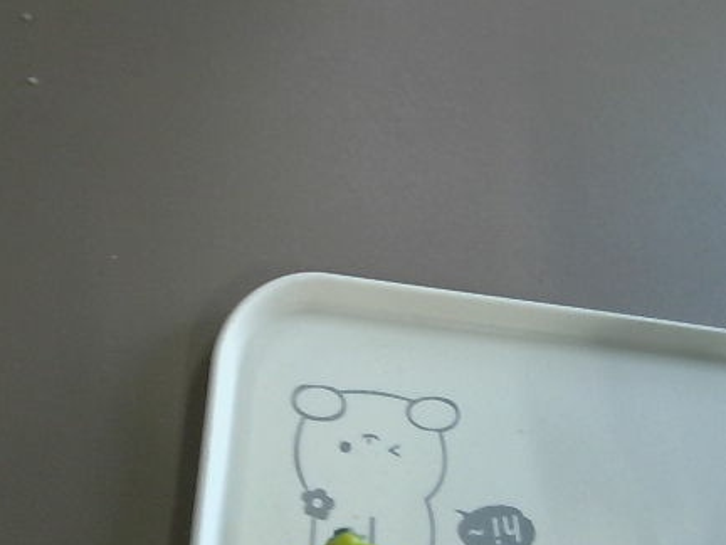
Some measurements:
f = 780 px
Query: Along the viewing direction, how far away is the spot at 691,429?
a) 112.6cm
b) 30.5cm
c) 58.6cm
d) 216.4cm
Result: b
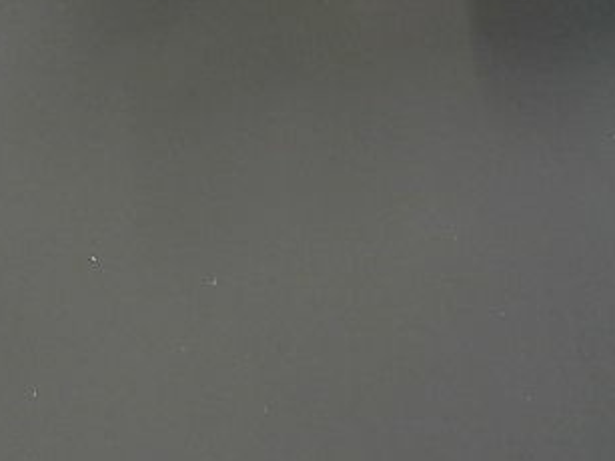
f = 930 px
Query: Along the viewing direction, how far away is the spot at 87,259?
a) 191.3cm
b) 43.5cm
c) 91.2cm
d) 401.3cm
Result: b
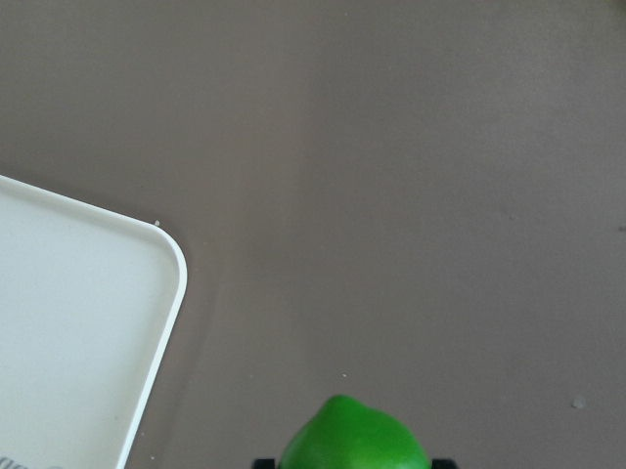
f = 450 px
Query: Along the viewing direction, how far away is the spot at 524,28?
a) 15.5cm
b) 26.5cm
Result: b
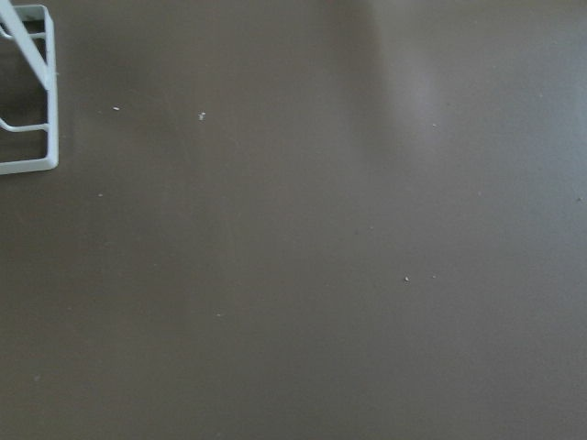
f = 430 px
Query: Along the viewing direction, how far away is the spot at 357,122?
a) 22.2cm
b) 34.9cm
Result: b
